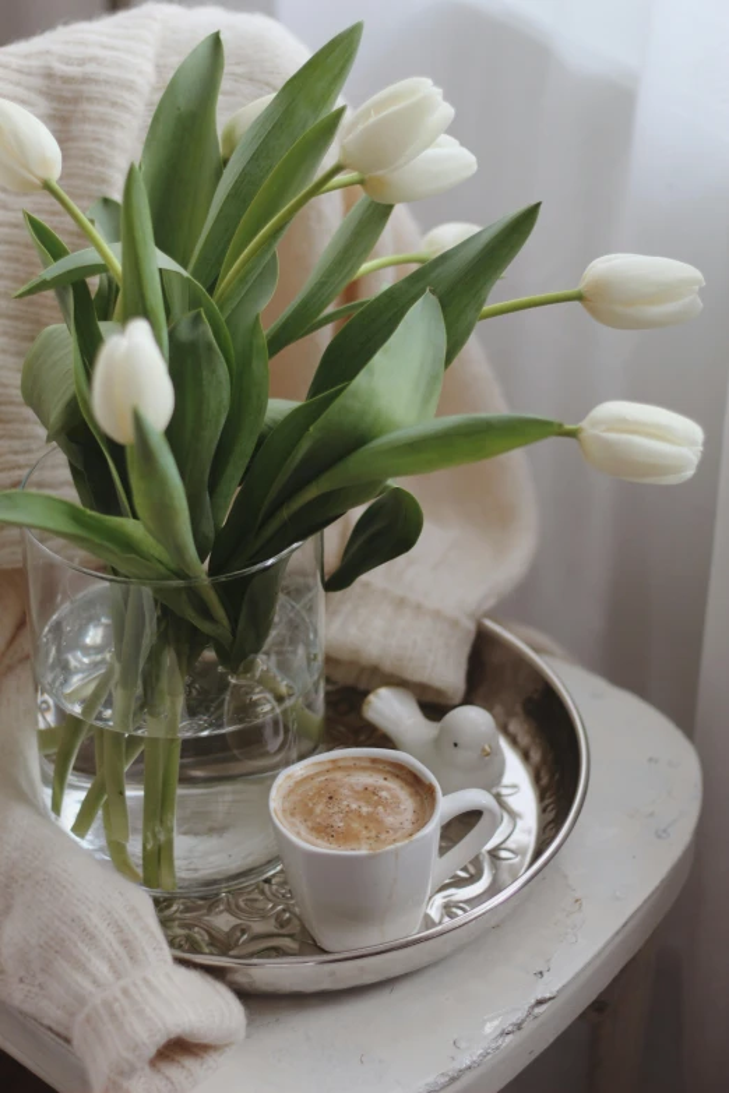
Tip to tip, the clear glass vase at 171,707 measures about 0.21 metres.
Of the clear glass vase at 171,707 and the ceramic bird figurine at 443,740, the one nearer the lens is the clear glass vase.
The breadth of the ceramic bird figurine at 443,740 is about 0.03 metres.
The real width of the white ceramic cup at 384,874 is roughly 0.09 metres.
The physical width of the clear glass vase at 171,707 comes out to 0.13 metres.
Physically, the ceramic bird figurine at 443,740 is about 0.08 metres in length.
